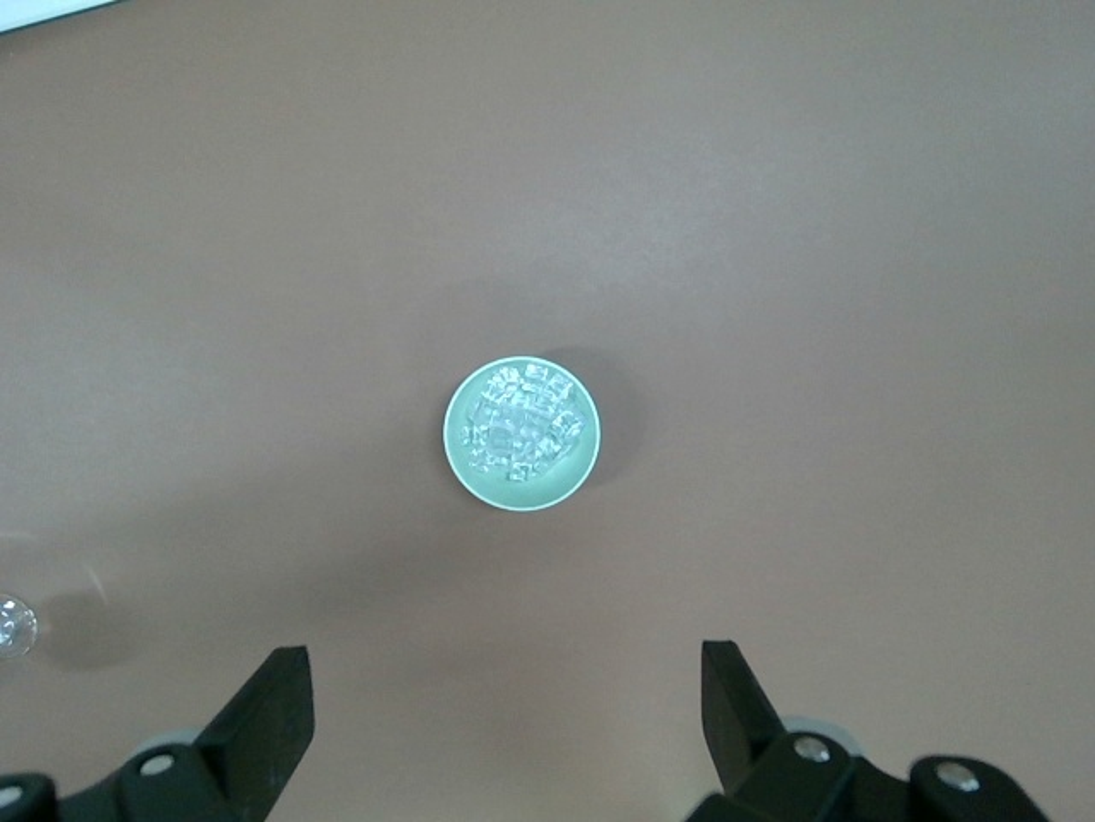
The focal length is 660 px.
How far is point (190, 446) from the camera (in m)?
0.626
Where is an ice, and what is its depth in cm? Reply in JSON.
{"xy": [519, 425], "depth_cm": 59.7}
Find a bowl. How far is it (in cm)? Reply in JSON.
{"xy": [466, 463], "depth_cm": 59.3}
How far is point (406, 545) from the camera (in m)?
0.639
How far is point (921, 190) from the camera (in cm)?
59.0
